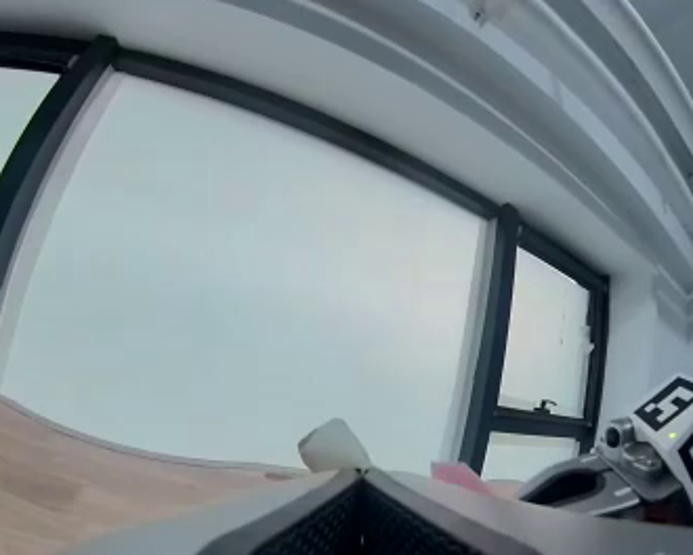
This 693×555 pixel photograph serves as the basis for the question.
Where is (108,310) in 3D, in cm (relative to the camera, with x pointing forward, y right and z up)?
(77.7, -67.6, -7.9)

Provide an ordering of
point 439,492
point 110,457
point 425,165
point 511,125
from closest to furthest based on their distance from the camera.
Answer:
point 439,492, point 110,457, point 511,125, point 425,165

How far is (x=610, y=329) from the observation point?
1.379 m

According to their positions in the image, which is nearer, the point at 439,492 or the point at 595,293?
the point at 439,492

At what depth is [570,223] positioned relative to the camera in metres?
1.194

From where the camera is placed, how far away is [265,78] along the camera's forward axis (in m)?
0.939

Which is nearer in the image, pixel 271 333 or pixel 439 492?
pixel 439 492

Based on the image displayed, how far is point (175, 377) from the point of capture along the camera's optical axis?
0.807 m

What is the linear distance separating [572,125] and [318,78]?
3.007 feet

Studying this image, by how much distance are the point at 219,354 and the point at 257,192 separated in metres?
0.512

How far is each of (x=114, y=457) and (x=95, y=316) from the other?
1.762 ft

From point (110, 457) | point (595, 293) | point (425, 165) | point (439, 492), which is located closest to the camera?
point (439, 492)

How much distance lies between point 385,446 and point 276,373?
1.489ft

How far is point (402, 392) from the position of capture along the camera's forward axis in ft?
3.378

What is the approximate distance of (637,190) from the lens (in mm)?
1102

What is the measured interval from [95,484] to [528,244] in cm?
153.4

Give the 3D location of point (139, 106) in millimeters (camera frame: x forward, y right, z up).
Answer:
(898, -682, 583)

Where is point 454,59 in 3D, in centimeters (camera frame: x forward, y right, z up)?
(92.4, 34.9, 72.7)

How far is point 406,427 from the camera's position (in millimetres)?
1012

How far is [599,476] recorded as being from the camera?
0.591 ft

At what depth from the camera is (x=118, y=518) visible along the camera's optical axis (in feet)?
0.818

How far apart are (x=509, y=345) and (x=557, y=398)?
0.441 meters

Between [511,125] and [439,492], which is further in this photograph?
[511,125]
